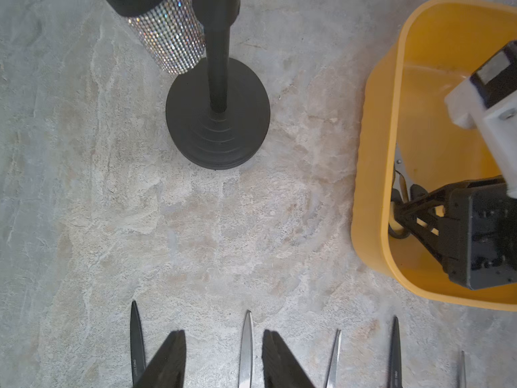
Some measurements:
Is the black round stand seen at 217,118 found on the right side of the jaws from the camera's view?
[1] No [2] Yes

[1]

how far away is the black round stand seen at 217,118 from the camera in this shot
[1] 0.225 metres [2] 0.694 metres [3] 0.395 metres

[1]

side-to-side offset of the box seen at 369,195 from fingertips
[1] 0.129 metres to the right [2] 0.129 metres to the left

[1]

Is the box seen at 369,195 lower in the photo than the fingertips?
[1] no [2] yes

[1]

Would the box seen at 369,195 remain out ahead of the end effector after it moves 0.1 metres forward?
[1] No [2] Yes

[2]

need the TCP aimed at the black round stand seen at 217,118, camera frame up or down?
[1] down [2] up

[2]

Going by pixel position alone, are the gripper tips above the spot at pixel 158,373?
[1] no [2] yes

[2]

